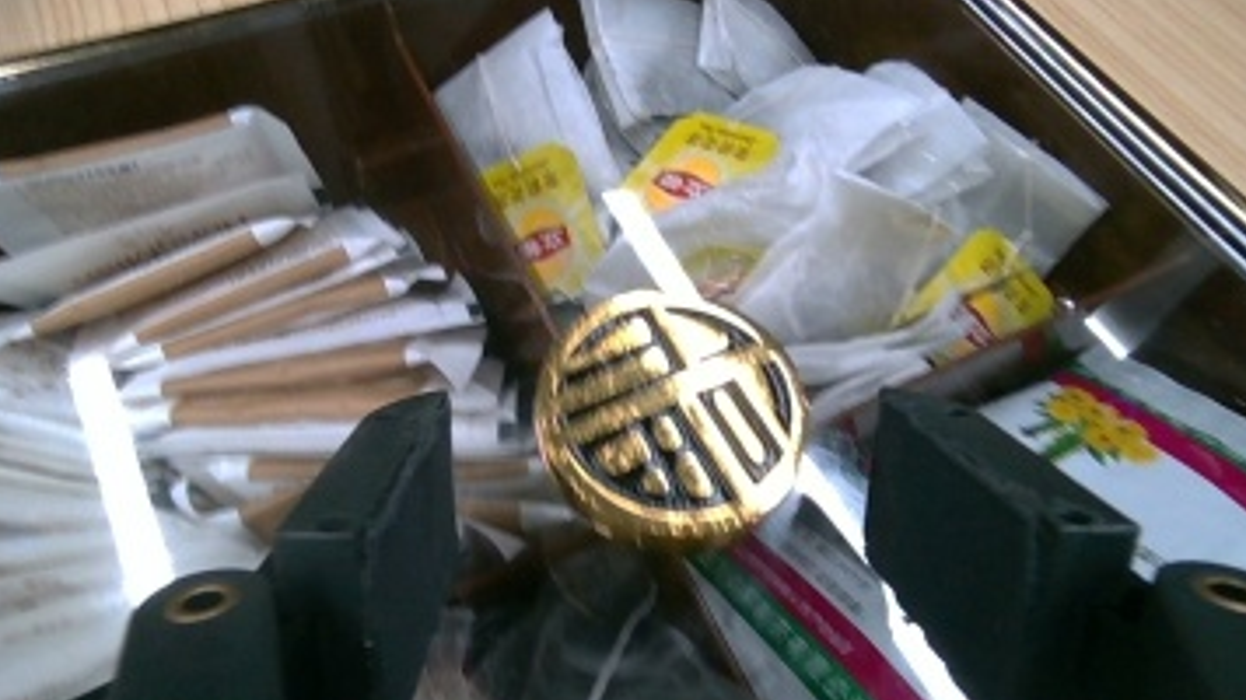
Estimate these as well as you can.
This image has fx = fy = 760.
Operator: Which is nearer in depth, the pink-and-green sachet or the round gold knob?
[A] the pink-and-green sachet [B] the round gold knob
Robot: B
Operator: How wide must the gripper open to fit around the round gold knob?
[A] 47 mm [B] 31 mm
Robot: B
